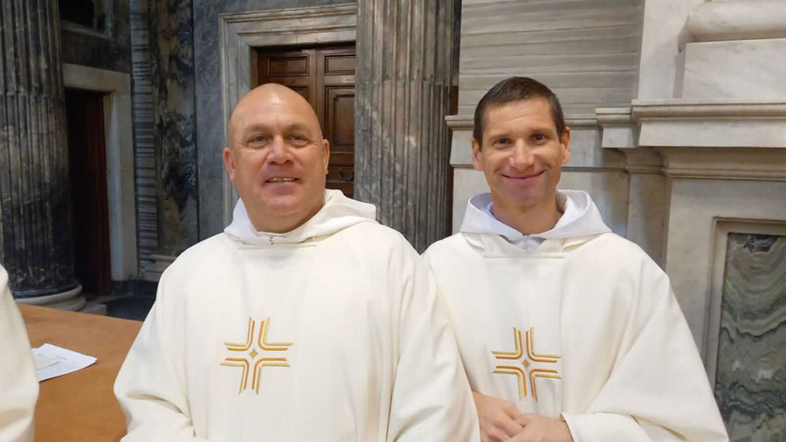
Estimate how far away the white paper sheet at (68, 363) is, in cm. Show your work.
Endpoints: (37, 376), (97, 358)
Physical size ≈ 27.5 cm
Size in pixels = √((97 - 37)² + (376 - 358)²) = 63 px
Focal length ≈ 570 px
Distance = focal length · physical size / size in pixels = 570 · 27.5 / 63 = 248.8 cm
